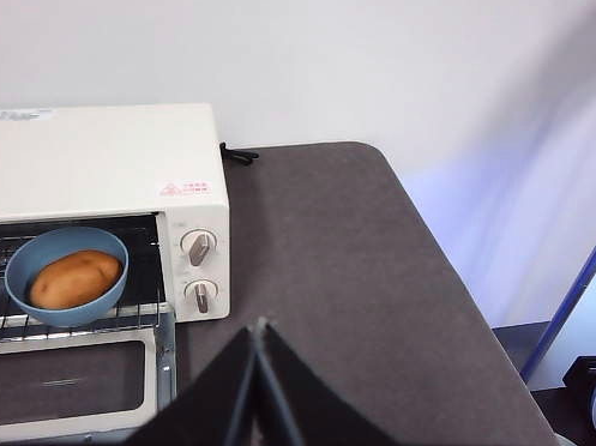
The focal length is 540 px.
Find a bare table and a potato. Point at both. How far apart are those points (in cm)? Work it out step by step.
Bare table: at (347, 285), depth ≈ 73.7 cm
Potato: at (77, 278), depth ≈ 55.9 cm
Offset in the image plane ≈ 30.9 cm
Depth offset = 73.7 - 55.9 = 17.8 cm
Distance = √(offset in the image plane² + depth offset²) = √(30.9² + 17.8²) = 35.7 cm
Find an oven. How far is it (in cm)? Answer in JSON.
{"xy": [48, 164], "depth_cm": 56.3}
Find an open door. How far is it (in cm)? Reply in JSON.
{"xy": [24, 386], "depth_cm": 59.6}
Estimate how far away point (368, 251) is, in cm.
79.0
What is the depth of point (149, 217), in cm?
64.4
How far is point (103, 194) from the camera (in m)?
0.530
